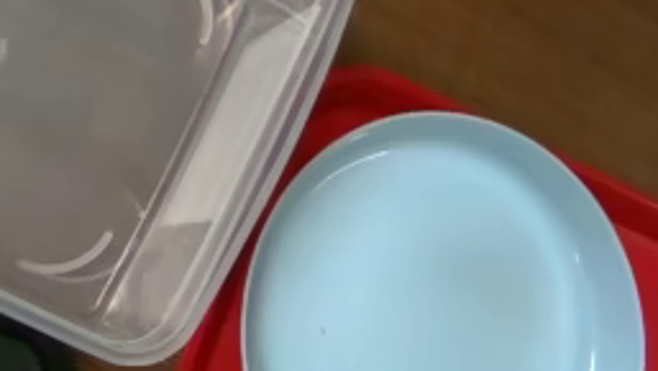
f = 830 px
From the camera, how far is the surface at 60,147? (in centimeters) 31.8 cm.
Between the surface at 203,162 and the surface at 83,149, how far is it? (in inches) 2.2 in.
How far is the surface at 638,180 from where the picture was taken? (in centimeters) 43.9 cm.
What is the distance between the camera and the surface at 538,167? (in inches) 15.3 in.
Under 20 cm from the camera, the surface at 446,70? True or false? False.
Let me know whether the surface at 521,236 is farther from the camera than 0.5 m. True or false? False.
